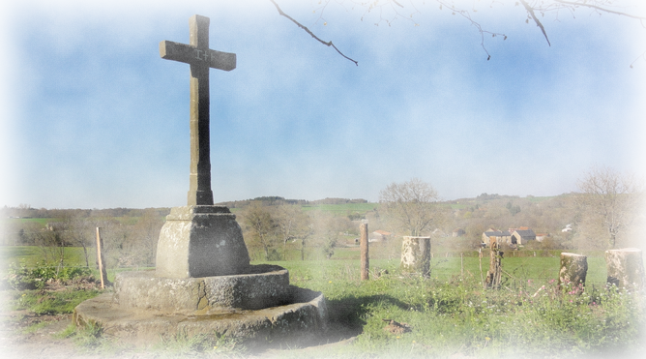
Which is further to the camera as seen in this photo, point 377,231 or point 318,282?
point 377,231

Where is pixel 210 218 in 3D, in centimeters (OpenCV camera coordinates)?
(-150, 52, 518)

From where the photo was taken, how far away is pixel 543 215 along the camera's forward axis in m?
22.2

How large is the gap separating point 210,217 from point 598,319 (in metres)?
5.64

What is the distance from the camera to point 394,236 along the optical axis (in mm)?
22391

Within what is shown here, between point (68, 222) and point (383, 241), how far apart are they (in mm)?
15841

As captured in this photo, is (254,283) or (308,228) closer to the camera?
(254,283)

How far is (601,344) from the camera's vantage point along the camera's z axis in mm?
4531

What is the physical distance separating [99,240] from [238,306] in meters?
6.11

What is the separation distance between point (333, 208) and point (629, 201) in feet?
47.8

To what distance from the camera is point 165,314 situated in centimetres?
461

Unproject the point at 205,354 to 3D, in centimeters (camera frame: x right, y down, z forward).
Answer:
(-119, 177, 393)

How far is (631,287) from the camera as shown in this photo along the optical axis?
8539mm

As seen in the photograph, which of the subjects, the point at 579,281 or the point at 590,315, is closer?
the point at 590,315

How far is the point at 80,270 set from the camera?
1042cm

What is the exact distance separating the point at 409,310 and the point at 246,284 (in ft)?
9.50

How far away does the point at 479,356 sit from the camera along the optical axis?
4066 millimetres

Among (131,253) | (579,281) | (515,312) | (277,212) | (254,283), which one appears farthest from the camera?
(277,212)

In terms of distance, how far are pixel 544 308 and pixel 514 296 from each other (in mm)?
1811

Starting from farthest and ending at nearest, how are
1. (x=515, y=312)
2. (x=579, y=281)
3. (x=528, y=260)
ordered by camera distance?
(x=528, y=260), (x=579, y=281), (x=515, y=312)

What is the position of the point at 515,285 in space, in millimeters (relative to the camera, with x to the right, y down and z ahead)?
(4347, 2397, 8742)

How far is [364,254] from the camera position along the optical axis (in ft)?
35.3

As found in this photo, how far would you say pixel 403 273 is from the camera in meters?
10.2
